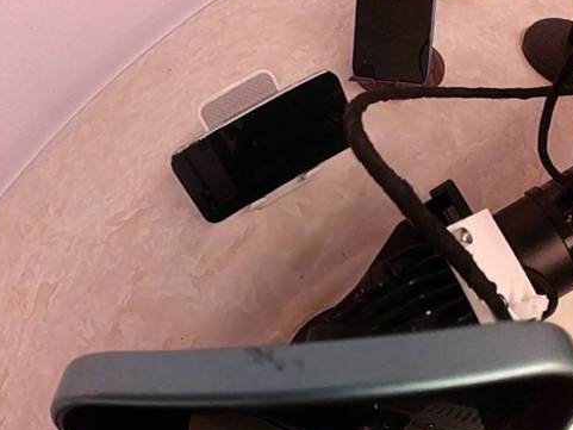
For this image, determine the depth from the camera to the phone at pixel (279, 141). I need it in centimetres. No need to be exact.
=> about 32 cm
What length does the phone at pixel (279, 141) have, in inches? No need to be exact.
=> about 6 in
